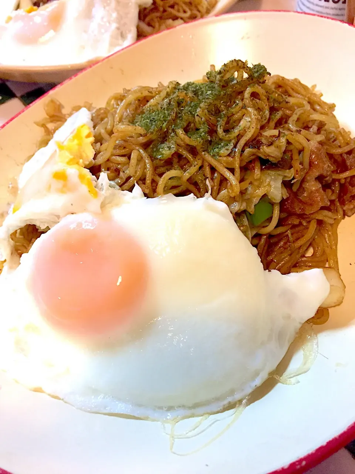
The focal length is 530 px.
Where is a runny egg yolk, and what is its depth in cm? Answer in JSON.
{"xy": [89, 277], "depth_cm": 16.9}
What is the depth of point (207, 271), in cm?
16.7
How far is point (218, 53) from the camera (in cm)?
25.1
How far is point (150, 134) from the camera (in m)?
0.196
